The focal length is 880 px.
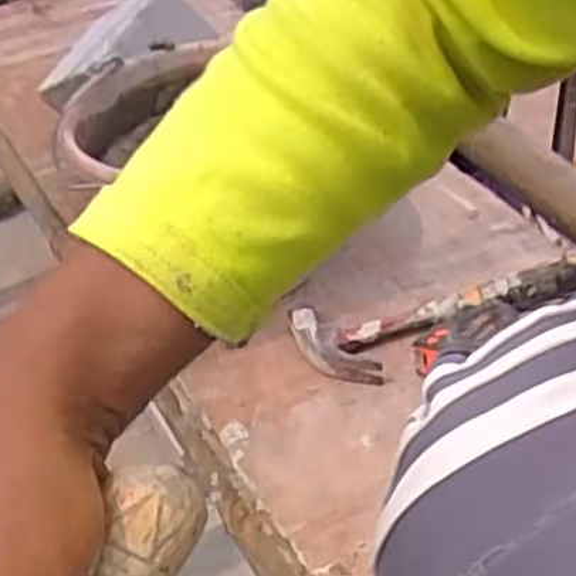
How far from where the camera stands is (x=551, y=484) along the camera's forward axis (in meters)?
0.187

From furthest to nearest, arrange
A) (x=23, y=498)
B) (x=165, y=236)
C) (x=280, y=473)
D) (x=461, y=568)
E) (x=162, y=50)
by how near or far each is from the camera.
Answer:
(x=162, y=50) > (x=280, y=473) > (x=165, y=236) > (x=23, y=498) > (x=461, y=568)

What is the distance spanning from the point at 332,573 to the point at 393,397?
16.3 cm

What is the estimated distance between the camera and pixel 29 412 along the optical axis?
0.244 m

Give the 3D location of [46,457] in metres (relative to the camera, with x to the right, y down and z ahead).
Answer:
(-0.062, 0.045, 0.237)

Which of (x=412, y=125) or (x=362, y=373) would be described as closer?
(x=412, y=125)

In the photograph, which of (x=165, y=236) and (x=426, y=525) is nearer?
(x=426, y=525)

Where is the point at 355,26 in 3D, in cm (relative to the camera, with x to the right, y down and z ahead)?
(2.2, -8.1, 28.7)

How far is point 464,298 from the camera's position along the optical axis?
0.744m

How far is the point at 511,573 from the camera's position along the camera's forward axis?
186 mm

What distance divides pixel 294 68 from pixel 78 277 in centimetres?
9.2

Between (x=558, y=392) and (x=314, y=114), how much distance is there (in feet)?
0.417

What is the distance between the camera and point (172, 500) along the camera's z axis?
0.252 meters

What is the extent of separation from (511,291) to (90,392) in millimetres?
554

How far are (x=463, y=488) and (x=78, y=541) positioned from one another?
0.101 meters

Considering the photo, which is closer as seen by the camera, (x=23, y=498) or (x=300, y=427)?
(x=23, y=498)

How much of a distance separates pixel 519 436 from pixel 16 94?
1118 mm

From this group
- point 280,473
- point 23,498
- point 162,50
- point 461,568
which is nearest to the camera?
point 461,568

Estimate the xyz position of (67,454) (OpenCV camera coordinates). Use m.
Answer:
(-0.058, 0.045, 0.240)

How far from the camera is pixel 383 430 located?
667 mm

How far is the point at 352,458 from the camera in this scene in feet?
2.156

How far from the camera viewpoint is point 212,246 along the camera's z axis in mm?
274

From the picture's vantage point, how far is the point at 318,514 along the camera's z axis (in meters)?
0.621
